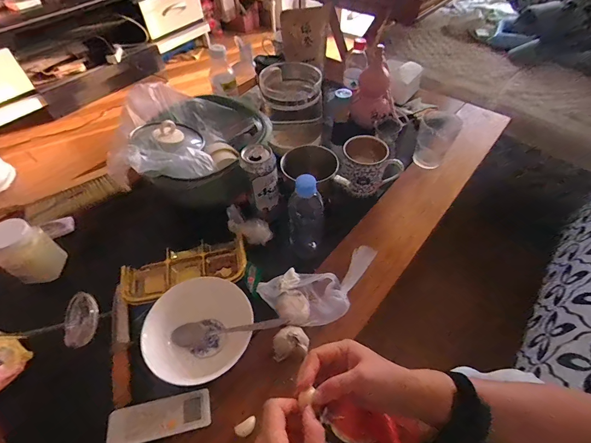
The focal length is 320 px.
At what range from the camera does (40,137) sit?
1.580 metres

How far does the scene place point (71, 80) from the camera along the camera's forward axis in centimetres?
164.0

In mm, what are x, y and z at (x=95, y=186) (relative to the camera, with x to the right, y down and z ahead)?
(-452, -80, 725)

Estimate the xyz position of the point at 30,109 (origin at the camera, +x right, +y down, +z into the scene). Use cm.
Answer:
(-126.7, -53.8, 153.8)

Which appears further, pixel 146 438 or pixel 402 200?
pixel 402 200

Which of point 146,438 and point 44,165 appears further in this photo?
point 44,165

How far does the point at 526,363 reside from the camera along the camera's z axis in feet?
2.042

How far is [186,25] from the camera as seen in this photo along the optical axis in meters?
2.016

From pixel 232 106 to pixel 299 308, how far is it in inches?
18.21

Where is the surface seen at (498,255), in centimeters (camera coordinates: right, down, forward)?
(57.0, 9.6, 90.3)

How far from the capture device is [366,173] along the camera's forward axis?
0.654 metres

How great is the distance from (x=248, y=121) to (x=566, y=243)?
81.1cm

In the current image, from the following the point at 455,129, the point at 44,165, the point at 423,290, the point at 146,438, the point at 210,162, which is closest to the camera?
the point at 146,438

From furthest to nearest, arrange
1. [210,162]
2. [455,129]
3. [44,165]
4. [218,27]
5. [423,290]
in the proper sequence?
[218,27], [44,165], [423,290], [455,129], [210,162]

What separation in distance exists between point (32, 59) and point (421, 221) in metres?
1.864

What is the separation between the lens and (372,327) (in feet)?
3.134

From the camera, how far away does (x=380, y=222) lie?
2.719 feet

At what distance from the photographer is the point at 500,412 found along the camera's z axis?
1.308ft

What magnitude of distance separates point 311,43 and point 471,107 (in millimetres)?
496

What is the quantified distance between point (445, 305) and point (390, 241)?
0.275 metres

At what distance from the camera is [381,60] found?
30.84 inches

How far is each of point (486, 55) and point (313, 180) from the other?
3.094 ft

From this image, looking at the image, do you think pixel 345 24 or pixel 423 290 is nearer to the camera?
pixel 423 290
